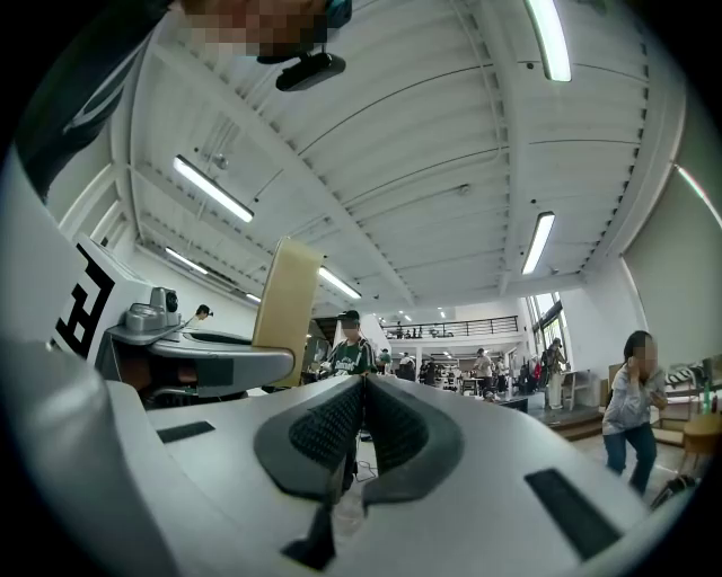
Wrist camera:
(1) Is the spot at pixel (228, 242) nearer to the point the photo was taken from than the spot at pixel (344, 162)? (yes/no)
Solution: No.
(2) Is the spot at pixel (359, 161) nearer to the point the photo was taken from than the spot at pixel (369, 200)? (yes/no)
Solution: Yes.
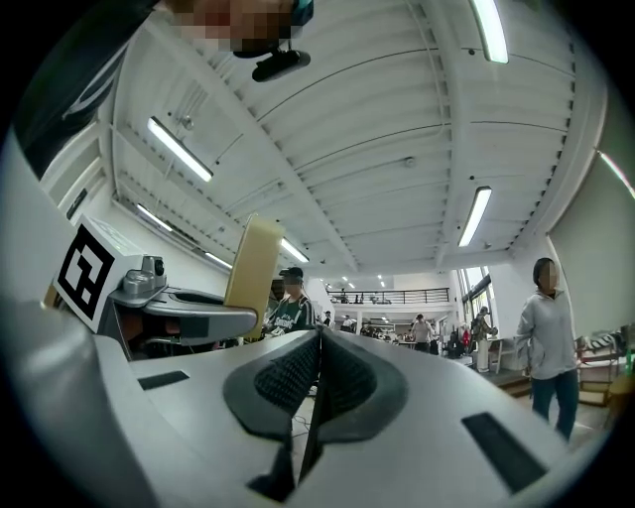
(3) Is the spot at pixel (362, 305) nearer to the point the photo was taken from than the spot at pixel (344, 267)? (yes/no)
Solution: No.
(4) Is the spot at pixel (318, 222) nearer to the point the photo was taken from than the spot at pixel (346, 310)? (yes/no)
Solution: Yes.
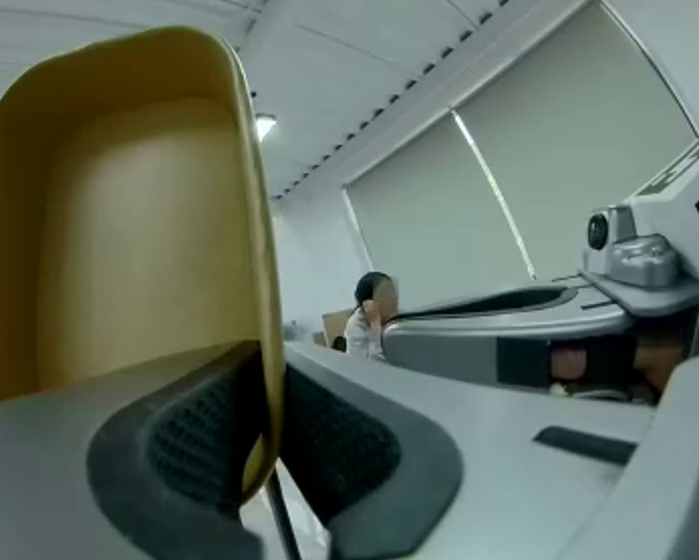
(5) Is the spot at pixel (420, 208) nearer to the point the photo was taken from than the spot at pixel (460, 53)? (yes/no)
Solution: No.
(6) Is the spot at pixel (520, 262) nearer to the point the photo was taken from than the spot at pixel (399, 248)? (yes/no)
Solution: Yes.
